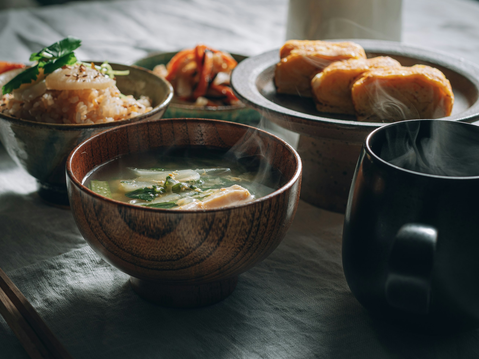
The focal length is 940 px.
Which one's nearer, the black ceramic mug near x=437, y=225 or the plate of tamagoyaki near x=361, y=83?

The black ceramic mug

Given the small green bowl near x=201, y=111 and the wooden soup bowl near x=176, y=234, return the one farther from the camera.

The small green bowl

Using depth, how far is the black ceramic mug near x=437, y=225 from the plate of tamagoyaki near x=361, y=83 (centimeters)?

~16.7 cm

